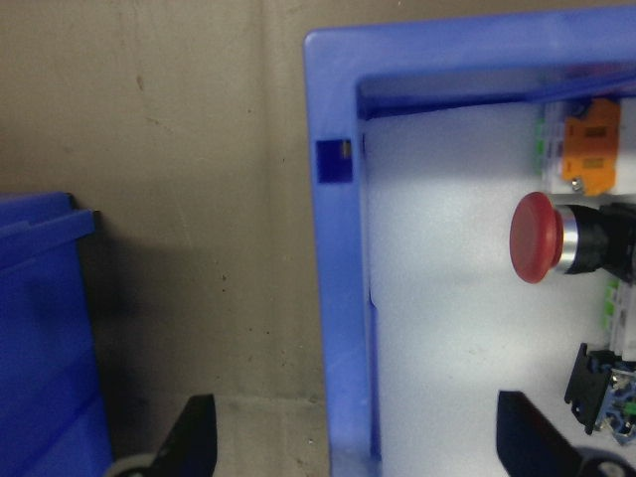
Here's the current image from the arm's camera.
* **distance camera to pixel column 519, row 315:** 10 in
* **distance camera to pixel column 431, row 445:** 10 in
* **measured depth of pixel column 184, row 251:** 10 in
* **pixel column 66, row 208 depth (from camera):** 10 in
